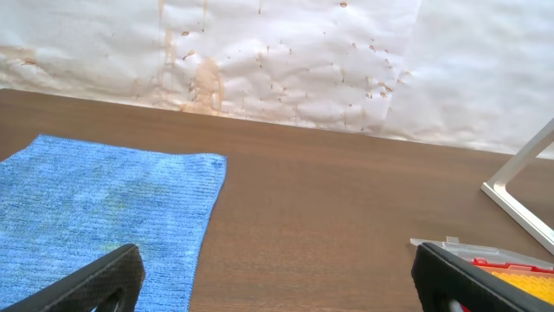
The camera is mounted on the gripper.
How far are the gripper fingertips from the cloth seen at <95, 196>, in centimetres? Use a full sentence.
The distance separating the cloth seen at <95, 196> from the fingertips is 33.1cm.
